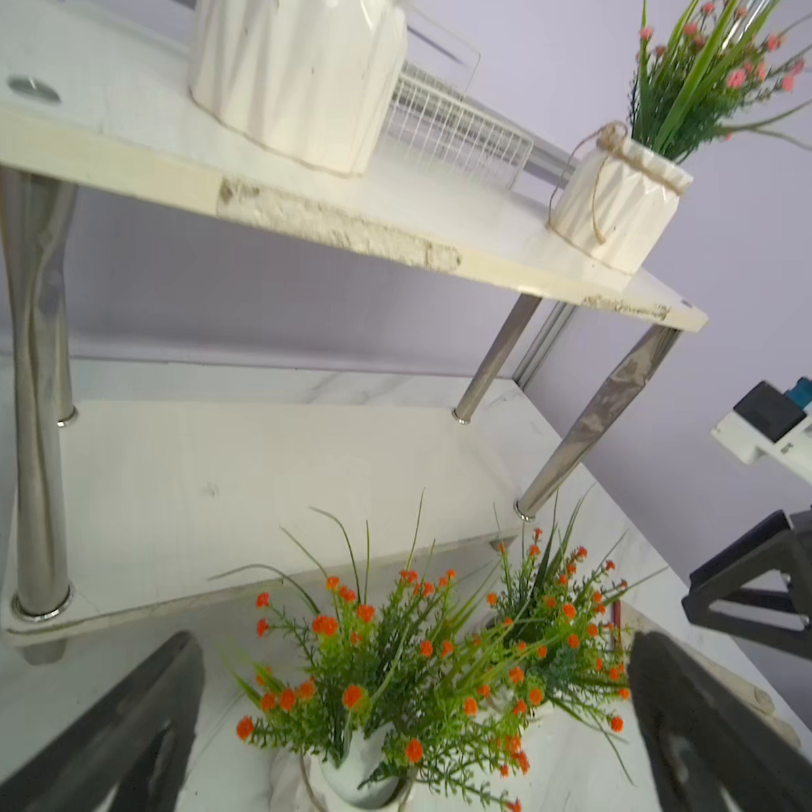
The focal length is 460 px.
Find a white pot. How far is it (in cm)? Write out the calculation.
Location: (294, 74)
Edge pixels: (189, 78), (394, 88)
Apparent span = √((394 - 189)² + (88 - 78)²) = 205 px
Actual span ≈ 8.9 cm
Distance = focal length · actual span / apparent span = 460 · 8.9 / 205 = 20.0 cm
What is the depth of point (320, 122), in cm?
20.0
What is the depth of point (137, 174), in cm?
14.7
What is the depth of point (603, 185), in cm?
35.9
